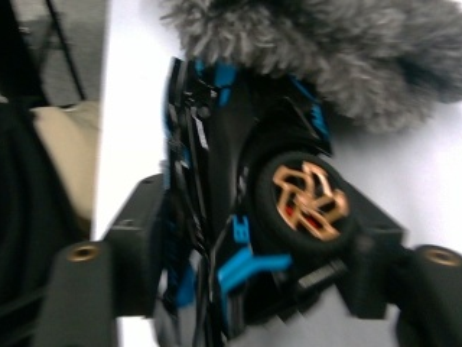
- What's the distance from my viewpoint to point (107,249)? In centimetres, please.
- ~6.0 cm
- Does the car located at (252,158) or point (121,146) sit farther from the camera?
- point (121,146)
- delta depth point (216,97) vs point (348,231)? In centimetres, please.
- ~2.2 cm
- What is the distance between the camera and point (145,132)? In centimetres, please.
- ~14.9 cm
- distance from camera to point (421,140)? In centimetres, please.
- ~14.5 cm
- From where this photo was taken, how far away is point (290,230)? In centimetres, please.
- ~6.6 cm
